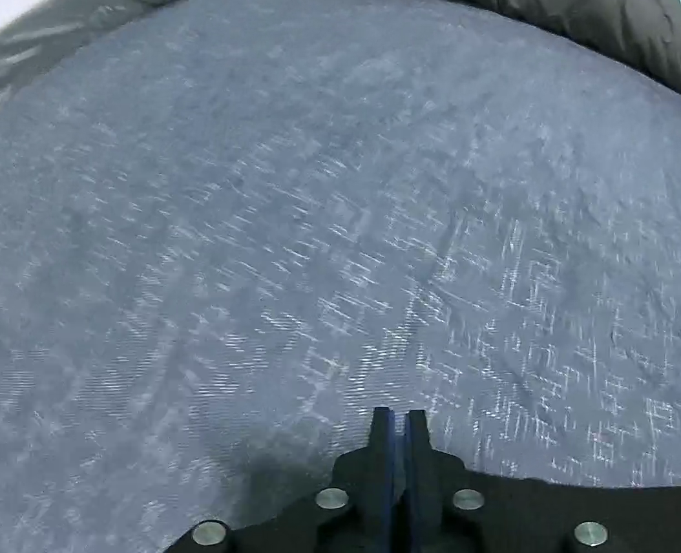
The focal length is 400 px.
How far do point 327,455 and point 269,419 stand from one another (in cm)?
2.7

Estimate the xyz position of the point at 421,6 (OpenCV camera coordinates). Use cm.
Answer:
(9.8, -38.5, 45.8)

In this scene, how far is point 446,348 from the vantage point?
0.553 feet

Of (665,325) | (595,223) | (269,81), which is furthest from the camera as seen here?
(269,81)

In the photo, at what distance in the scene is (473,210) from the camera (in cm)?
22.2

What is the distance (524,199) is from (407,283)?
109mm

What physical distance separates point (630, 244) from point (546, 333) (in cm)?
11.5

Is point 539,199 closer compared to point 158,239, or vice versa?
point 158,239

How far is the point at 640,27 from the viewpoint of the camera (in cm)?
36.8

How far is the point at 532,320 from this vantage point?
0.179 metres

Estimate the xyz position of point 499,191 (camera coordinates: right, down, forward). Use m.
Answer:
(0.099, -0.056, 0.234)

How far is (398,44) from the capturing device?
0.364 m

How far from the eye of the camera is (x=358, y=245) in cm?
20.0

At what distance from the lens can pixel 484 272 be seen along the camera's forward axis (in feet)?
0.639

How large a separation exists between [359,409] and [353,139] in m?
0.177

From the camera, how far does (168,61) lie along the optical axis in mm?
332

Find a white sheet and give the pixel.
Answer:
[72, 4]

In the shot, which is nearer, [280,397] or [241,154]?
[280,397]
